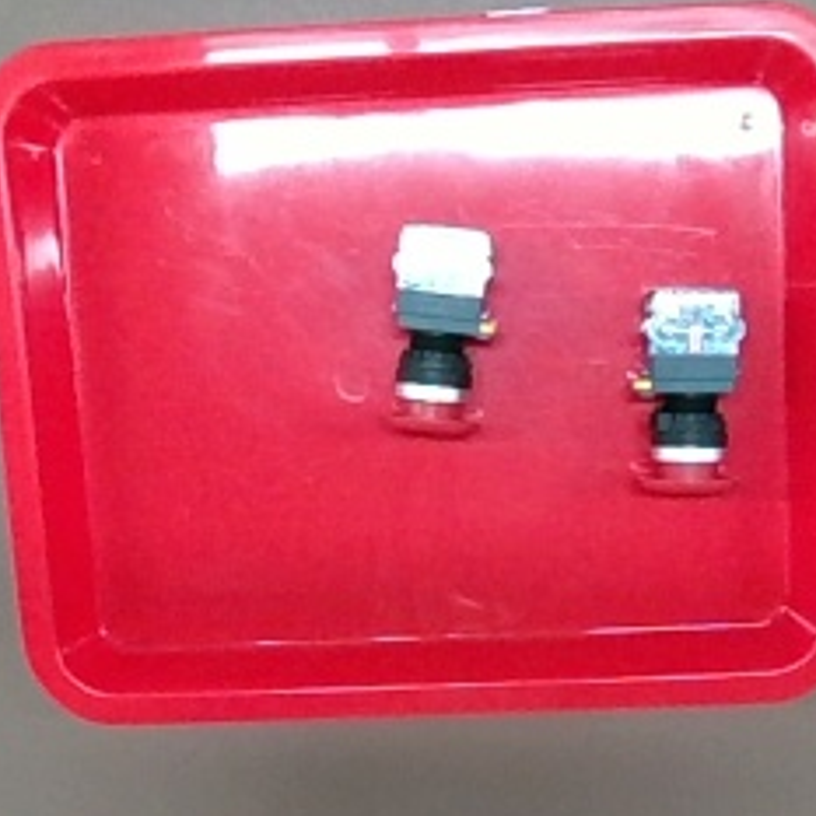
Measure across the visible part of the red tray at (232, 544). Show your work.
Real size ≈ 26.5 cm
Opposite edges: (413, 22), (434, 711)
Size in pixels = sqrt((434 - 413)^2 + (711 - 22)^2) = 689 px
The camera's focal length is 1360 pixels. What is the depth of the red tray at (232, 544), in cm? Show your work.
Depth = focal length * real size / size in pixels = 1360 * 26.5 / 689 = 52.3 cm
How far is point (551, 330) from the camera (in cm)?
54.2
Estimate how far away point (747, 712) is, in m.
0.57
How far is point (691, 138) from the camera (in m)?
0.53
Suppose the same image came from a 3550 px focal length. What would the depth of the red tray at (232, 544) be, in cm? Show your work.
Depth = focal length * real size / size in pixels = 3550 * 26.5 / 689 = 136.5 cm
